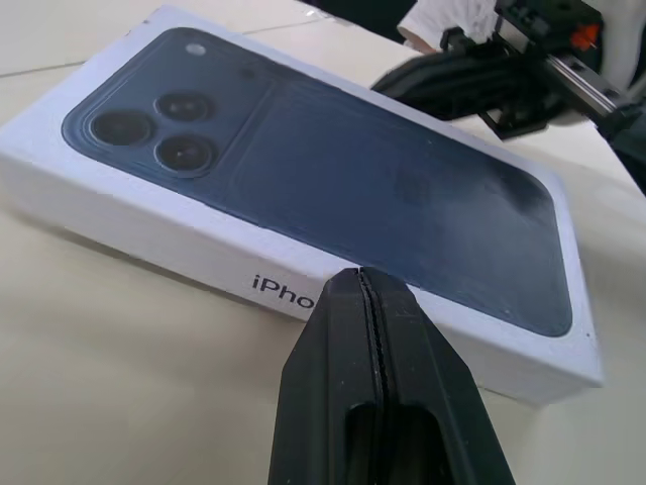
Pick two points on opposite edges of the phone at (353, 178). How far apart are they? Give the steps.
True span ≈ 15.9 cm
Edge pixels: (109, 79), (562, 264)
Span in the image = sqrt((562 - 109)^2 + (264 - 79)^2) = 489 px
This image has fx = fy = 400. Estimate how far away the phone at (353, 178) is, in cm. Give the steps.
Depth = focal length * true span / span in the image = 400 * 15.9 / 489 = 13.0 cm
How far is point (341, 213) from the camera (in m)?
0.115
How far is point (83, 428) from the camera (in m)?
0.089
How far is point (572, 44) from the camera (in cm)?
16.3
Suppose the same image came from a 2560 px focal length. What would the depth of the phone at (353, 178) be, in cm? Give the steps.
Depth = focal length * true span / span in the image = 2560 * 15.9 / 489 = 83.2 cm
